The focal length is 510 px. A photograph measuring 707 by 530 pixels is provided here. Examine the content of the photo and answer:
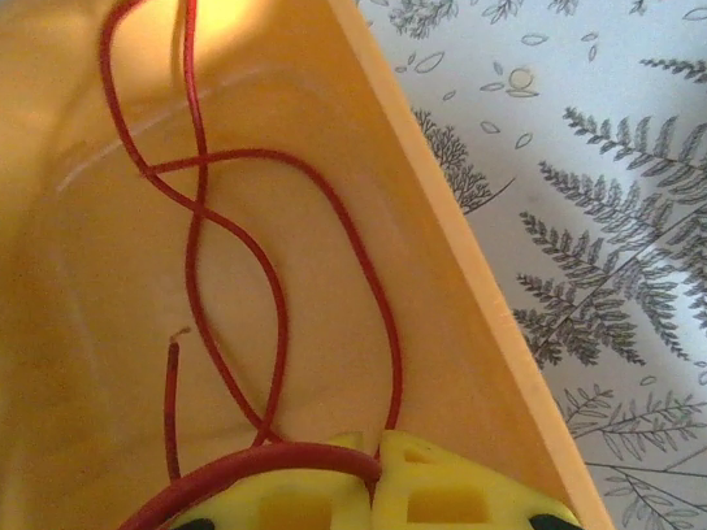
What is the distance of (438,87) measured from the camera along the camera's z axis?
17.8 centimetres

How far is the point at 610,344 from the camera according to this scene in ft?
0.530

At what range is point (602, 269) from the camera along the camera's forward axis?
16.3 centimetres

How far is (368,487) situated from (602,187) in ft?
0.444

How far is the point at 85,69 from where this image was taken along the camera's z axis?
16.2cm

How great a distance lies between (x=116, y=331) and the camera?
0.194 metres

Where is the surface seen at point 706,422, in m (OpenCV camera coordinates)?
(0.110, 0.049, 0.154)

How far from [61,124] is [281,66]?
79 mm

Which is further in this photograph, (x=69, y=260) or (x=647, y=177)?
(x=69, y=260)

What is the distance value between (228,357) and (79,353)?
0.060 meters

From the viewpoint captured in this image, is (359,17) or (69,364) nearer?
(359,17)

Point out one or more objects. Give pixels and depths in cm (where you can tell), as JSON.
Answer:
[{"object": "orange bin", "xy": [50, 283], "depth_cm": 19.6}, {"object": "red cable", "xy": [191, 257]}]

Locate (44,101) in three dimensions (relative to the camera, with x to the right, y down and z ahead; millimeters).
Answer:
(-101, -53, 166)

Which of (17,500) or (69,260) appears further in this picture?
(69,260)

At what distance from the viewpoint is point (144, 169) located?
191 mm

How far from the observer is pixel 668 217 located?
0.160 metres

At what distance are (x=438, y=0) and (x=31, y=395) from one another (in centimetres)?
19.8

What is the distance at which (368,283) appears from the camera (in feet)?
0.576
